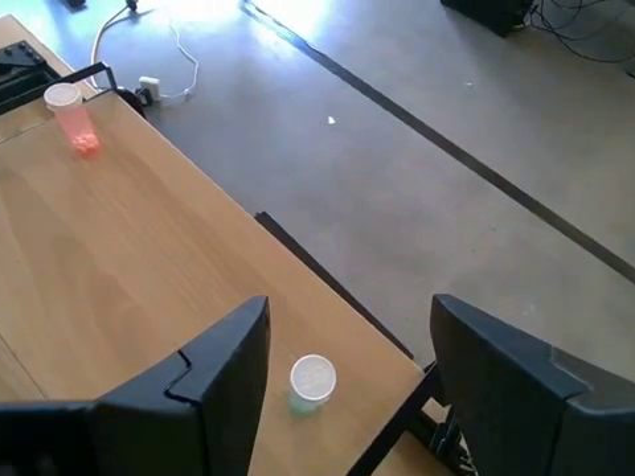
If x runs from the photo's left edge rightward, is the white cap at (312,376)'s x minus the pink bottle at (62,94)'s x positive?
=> Yes
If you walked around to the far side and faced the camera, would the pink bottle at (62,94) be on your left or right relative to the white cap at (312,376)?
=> Right
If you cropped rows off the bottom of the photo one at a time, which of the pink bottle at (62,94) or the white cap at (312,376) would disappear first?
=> The white cap
